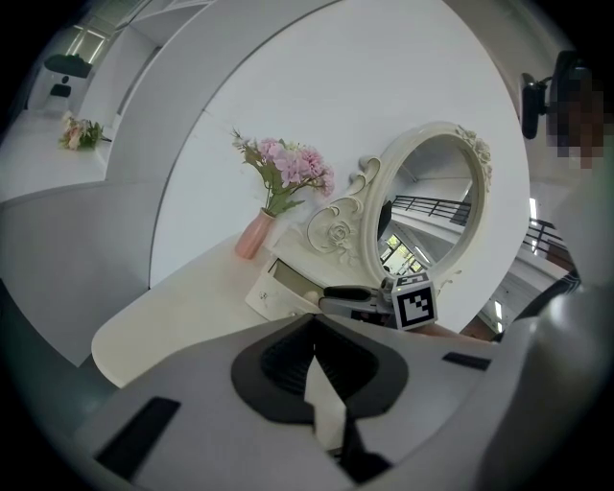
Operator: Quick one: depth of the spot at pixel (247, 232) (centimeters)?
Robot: around 33.7 cm
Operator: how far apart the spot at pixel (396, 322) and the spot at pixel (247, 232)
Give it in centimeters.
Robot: around 35.3 cm
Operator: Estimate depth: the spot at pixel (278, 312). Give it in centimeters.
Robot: around 24.1 cm
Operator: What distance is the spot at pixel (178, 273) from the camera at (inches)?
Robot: around 7.8 in
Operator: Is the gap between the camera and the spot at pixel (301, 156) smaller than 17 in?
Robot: yes
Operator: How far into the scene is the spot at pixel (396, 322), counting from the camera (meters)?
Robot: around 0.181 m
